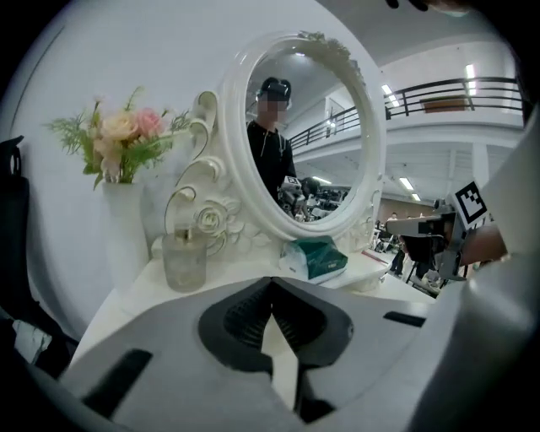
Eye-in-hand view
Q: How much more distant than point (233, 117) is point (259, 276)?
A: 4.6 cm
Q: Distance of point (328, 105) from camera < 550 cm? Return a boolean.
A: True
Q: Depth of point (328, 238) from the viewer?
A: 27.8 cm
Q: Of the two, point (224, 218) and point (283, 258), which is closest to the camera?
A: Point (224, 218)
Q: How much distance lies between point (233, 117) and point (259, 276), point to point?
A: 30.5 cm
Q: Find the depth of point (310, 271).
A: 21.7 cm
